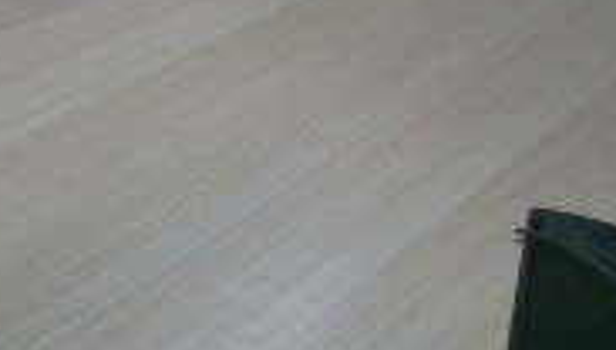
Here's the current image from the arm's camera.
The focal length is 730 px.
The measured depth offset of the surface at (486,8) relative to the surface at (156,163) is 6.7 centimeters.
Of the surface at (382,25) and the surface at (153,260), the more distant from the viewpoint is the surface at (382,25).
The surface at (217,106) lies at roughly 18.7 centimeters from the camera.
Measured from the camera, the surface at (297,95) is 19.4 centimeters away.
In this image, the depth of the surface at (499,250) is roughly 16.8 centimeters.
